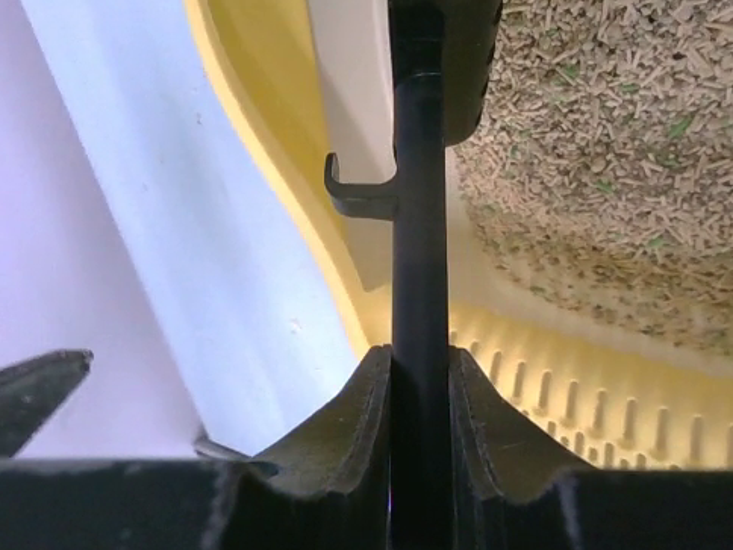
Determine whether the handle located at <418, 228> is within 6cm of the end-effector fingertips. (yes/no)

yes

